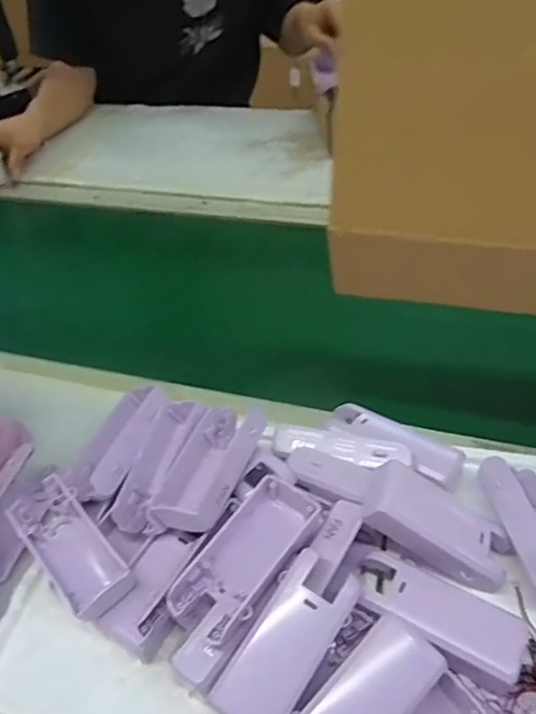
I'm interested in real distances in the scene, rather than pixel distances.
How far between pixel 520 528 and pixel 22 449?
0.38 metres

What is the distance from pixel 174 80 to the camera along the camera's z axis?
3.565 ft

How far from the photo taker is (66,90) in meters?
1.00

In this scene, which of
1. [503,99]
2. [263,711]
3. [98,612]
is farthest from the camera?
[503,99]

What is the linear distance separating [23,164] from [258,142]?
0.37 m

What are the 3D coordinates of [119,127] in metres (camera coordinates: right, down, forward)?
(-0.256, -0.390, 0.999)

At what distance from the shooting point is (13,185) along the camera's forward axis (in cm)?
88.6

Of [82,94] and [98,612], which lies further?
[82,94]

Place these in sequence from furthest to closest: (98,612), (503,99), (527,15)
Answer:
(503,99)
(527,15)
(98,612)

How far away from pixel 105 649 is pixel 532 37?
1.806 ft

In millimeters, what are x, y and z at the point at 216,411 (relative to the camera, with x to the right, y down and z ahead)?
(-41, 44, 442)

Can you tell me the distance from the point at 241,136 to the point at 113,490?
2.225ft

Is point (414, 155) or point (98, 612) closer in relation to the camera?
point (98, 612)

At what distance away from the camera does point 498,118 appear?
1.684 ft

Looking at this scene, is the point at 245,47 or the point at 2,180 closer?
the point at 2,180

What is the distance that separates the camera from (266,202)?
0.78 meters

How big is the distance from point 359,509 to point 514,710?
148 millimetres

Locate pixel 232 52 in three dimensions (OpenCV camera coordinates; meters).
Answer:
(-0.065, -0.531, 1.048)

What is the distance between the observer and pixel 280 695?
313mm

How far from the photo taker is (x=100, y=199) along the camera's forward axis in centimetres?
84.8

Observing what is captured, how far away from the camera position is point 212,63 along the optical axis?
106.6 centimetres

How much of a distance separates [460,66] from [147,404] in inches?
14.84

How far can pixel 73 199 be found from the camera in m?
0.85
